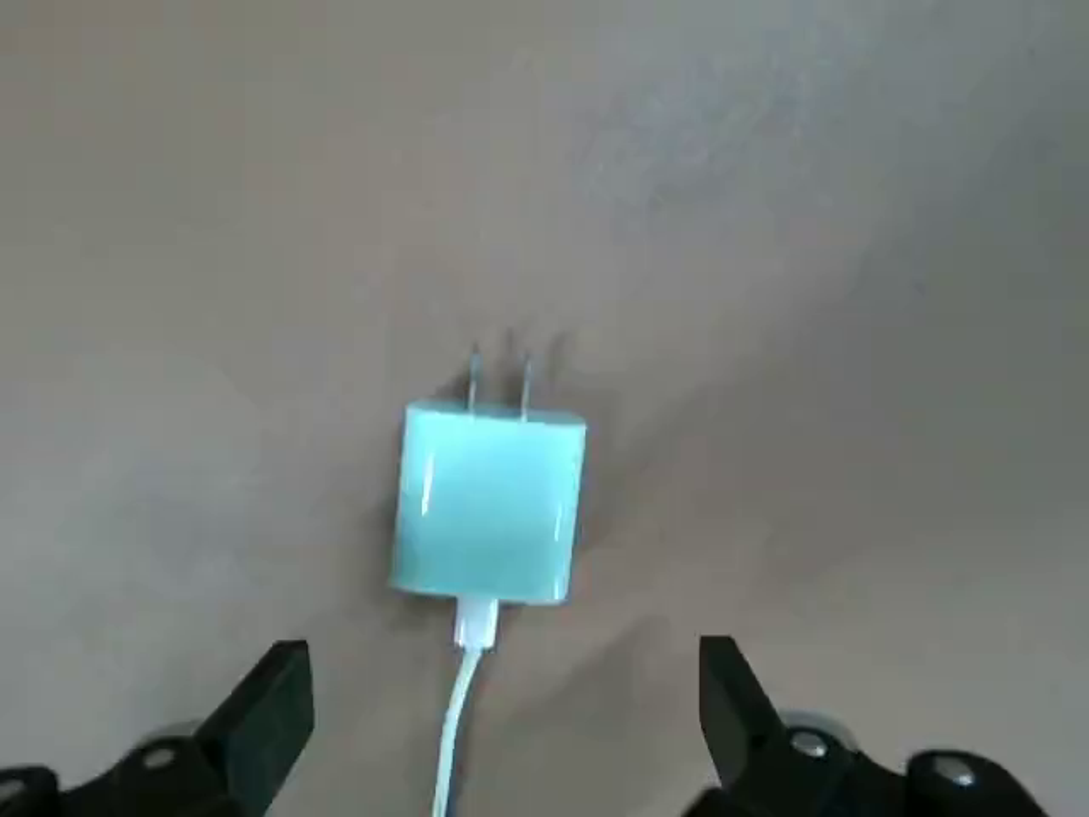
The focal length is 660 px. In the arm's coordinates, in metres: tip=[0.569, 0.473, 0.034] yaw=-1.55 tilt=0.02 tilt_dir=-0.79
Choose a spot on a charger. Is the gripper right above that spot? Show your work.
Charger: at (489, 472)
Going straight down, the gripper lands at: (514, 601)
Gap right in the image ≈ -0.004 m
Gap up in the image ≈ 0.041 m
Image right, in the arm's axes = (cos(yaw), sin(yaw)) = (cos(-1.55), sin(-1.55)) = (0.021, -1.000)
Image up, in the arm's axes = (-sin(yaw), cos(yaw)) = (1.000, 0.021)
Move = gap right × image right + gap up × image up = -0.004 × (0.021, -1.000) + 0.041 × (1.000, 0.021) = (0.041, 0.005) m
Goal = tip + move = (0.569, 0.473) + (0.041, 0.005) = (0.610, 0.478) m
Length of the move = √(0.041² + 0.005²) = 0.041 m
Lined up (within 0.02 m)? 0.041 ≥ 0.02, so no
